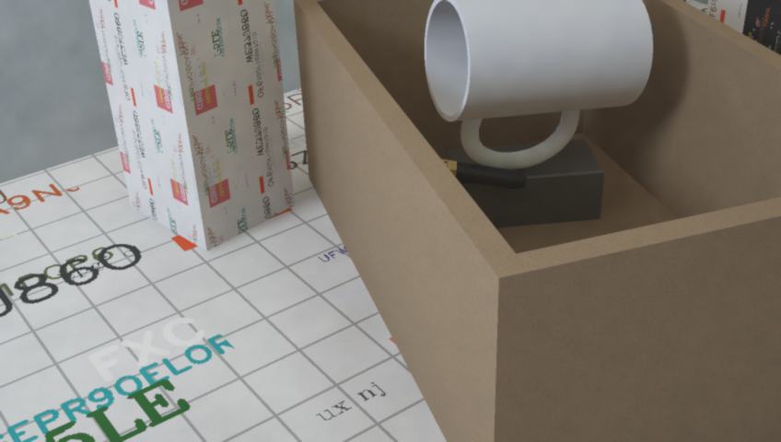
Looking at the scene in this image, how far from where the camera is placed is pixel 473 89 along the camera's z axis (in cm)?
48.3

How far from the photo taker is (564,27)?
49.1 centimetres

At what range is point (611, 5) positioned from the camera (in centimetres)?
50.4

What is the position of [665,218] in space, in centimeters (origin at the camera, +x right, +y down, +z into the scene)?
(16.0, -0.1, 56.8)

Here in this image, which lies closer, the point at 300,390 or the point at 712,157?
the point at 300,390

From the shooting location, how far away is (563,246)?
1.103 feet

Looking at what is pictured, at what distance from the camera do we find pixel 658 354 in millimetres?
364

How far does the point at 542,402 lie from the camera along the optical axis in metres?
0.358

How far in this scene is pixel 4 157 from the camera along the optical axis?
912mm

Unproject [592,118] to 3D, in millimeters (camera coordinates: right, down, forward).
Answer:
(134, -68, 646)

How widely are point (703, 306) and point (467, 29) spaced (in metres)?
0.188

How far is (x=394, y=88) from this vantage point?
603mm

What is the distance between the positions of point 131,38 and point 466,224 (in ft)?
0.843

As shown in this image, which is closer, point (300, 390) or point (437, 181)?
point (437, 181)

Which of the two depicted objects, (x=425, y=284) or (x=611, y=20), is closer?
(x=425, y=284)

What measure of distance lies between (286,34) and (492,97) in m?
0.593

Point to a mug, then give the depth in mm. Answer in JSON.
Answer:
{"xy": [533, 64], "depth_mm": 487}

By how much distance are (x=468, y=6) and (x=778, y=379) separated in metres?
0.226
